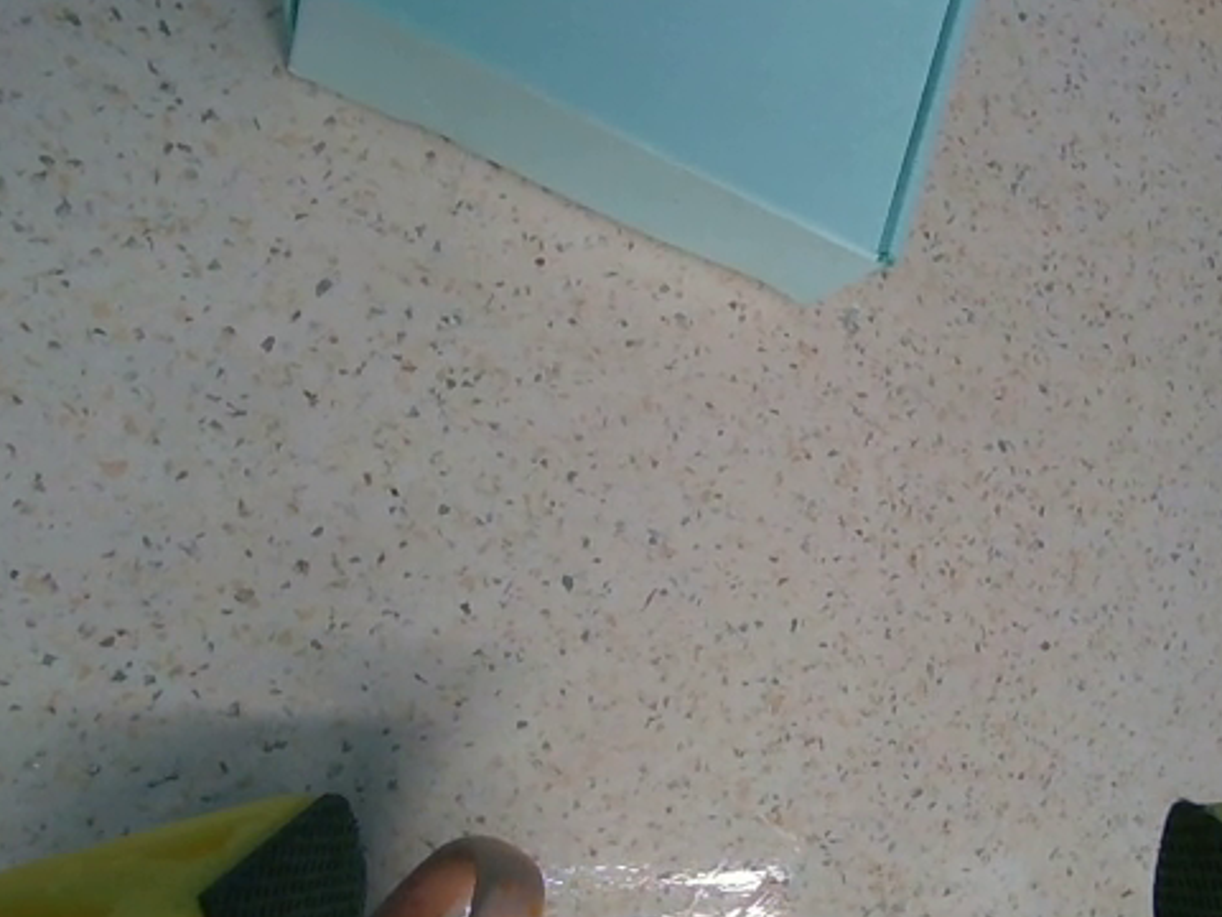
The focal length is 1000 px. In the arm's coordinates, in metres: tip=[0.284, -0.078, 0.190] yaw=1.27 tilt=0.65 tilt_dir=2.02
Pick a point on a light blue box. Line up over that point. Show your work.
Light blue box: pixel (703, 54)
Spot straight below the gripper: (416, 591)
Gap right in the picture ≈ 0.059 m
Gap up in the picture ≈ 0.130 m
Picture right, in the arm's axes = (cos(yaw), sin(yaw)) = (cos(1.27), sin(1.27)) = (0.296, 0.955)
Picture up, in the arm's axes = (-sin(yaw), cos(yaw)) = (-0.955, 0.296)
Move = gap right * picture right + gap up * picture up = 0.059 * (0.296, 0.955) + 0.130 * (-0.955, 0.296) = (-0.107, 0.095) m
Target = tip + move = (0.284, -0.078) + (-0.107, 0.095) = (0.177, 0.017) m
Distance to move = sqrt((-0.107)^2 + 0.095^2) = 0.143 m
Lined up before moving (within 0.02 m)? 0.143 >= 0.02, so no
